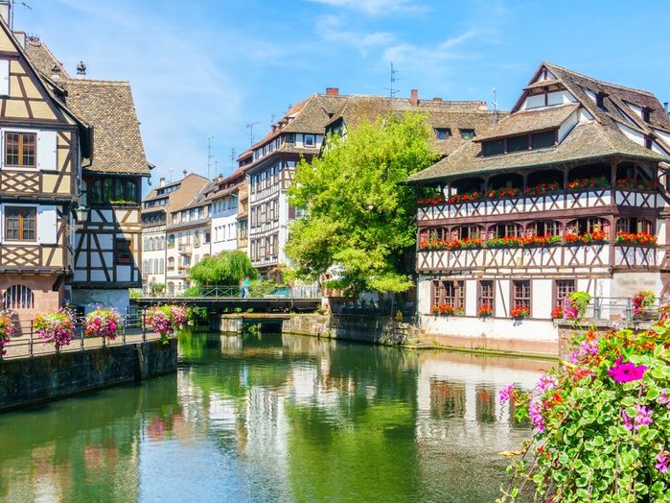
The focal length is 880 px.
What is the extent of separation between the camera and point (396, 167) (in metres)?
48.8

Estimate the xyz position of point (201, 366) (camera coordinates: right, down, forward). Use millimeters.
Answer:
(-5694, 4895, 37713)

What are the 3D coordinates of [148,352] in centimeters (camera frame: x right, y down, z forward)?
(-670, 362, 3164)

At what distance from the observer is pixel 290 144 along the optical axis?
6764 centimetres

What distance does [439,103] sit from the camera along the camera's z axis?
68.0 metres

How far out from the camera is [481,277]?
4319cm

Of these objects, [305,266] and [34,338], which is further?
[305,266]

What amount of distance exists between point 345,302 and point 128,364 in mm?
27601

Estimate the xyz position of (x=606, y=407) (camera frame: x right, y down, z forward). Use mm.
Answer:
(2164, 1243, 7026)

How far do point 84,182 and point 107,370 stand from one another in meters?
14.0

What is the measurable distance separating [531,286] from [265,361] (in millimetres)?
12710

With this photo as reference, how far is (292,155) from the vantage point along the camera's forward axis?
6701cm

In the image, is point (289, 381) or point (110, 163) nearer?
point (289, 381)

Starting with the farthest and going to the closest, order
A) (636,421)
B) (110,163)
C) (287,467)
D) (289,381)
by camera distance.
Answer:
(110,163)
(289,381)
(287,467)
(636,421)

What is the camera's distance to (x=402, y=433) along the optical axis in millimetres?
21759

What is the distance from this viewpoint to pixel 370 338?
166 ft

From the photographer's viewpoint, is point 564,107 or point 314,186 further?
point 314,186

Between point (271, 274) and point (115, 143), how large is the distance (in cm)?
3063

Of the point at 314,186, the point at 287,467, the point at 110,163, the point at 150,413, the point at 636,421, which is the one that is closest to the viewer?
the point at 636,421

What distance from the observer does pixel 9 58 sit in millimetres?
32083

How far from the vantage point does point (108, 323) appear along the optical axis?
95.1 ft

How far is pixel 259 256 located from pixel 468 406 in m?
49.3

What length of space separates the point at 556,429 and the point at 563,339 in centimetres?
3044
